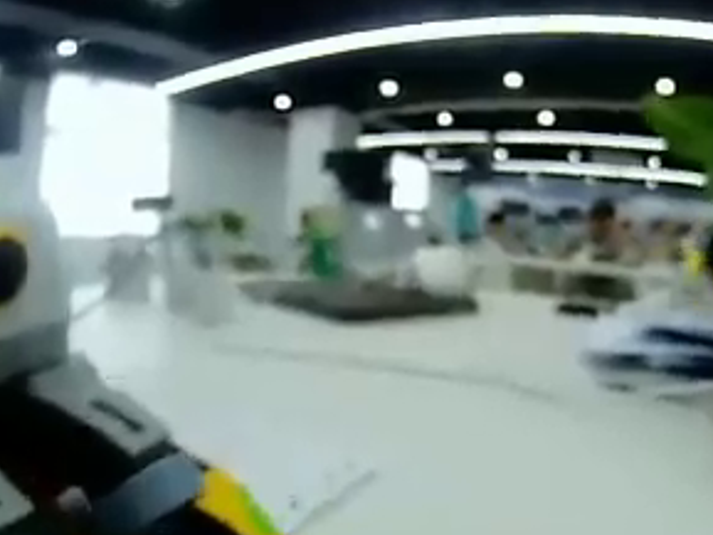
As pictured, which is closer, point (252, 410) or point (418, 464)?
point (418, 464)

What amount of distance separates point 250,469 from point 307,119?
5.945 m

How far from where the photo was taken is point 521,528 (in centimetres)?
17.9

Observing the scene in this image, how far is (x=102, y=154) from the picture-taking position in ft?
14.914

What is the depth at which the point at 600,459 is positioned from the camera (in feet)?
0.787

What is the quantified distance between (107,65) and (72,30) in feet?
2.961

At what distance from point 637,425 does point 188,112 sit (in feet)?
18.768

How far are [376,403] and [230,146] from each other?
585.4 cm

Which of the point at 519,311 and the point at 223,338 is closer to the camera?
the point at 223,338

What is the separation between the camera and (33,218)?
0.157 meters

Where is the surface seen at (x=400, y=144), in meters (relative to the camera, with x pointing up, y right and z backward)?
(1.334, 0.453, -5.520)

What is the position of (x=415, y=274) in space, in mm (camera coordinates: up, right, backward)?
(-10, 88, -777)

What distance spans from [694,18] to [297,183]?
437.8 cm

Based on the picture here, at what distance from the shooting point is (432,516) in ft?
0.630

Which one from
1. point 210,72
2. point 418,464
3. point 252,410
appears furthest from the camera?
point 210,72

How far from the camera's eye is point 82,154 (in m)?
4.361

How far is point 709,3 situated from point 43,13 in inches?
195.08

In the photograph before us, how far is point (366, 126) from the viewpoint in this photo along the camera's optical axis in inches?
227.53

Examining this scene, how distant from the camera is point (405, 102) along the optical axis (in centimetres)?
555.7

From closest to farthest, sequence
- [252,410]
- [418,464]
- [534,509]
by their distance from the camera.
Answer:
1. [534,509]
2. [418,464]
3. [252,410]

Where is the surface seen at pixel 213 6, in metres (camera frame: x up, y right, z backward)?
(2.270, -1.243, -3.980)

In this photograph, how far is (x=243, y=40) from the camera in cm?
466.5
